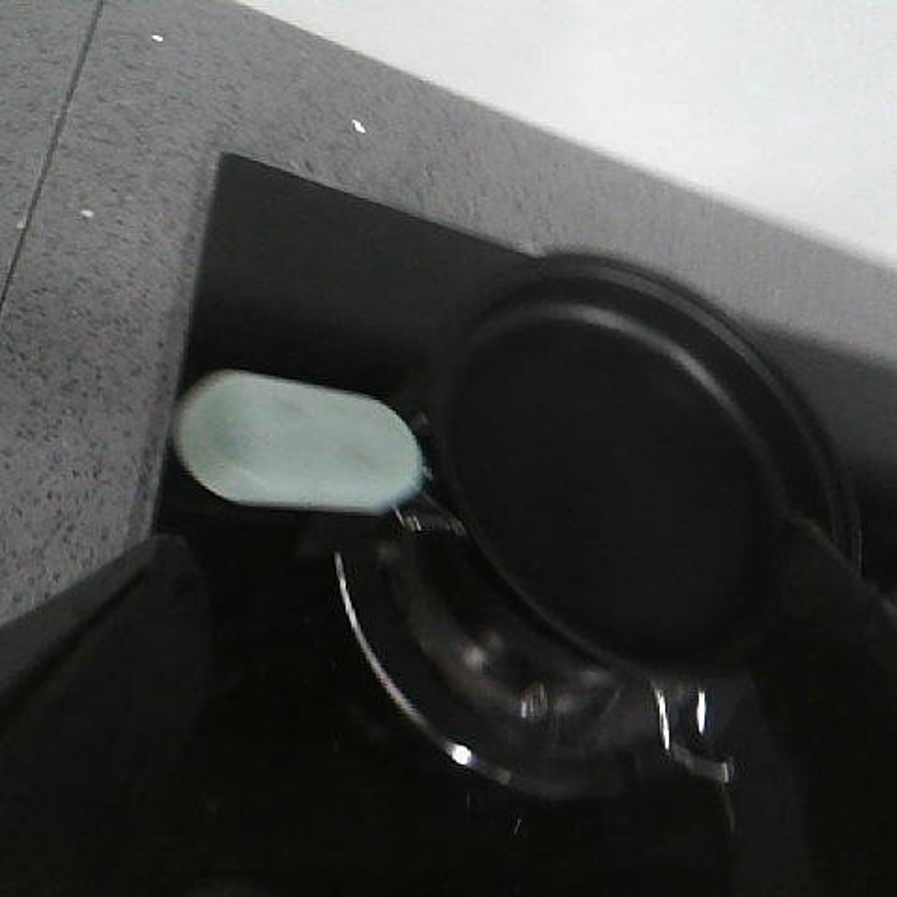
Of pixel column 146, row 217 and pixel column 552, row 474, pixel column 146, row 217 is lower.
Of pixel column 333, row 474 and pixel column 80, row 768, pixel column 80, row 768 is higher.
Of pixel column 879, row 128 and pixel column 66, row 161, pixel column 66, row 161 is lower.
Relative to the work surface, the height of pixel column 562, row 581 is 76 mm.
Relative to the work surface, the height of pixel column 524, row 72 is 32 mm.
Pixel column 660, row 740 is 18 mm above the work surface.
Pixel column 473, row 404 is 75 mm above the work surface.
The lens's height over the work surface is 299 mm.
